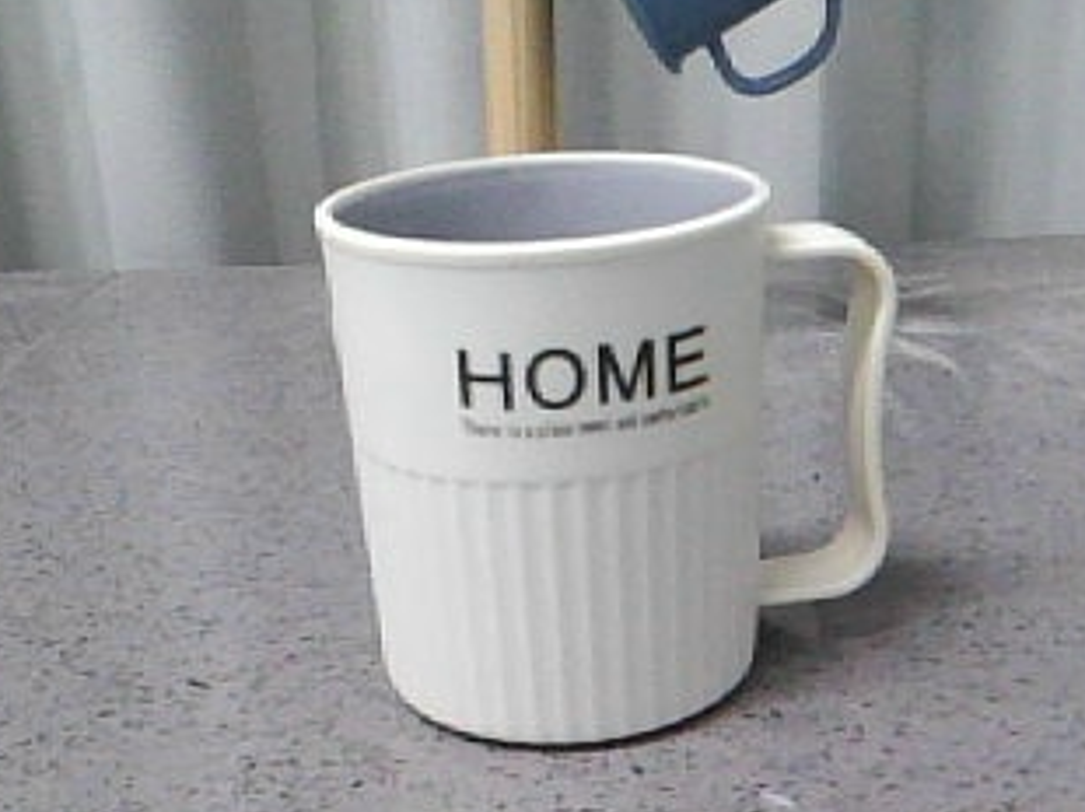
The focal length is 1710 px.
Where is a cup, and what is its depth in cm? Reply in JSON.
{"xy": [544, 313], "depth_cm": 26.8}
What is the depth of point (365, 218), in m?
0.31
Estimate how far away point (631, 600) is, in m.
0.30
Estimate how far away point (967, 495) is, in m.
0.42
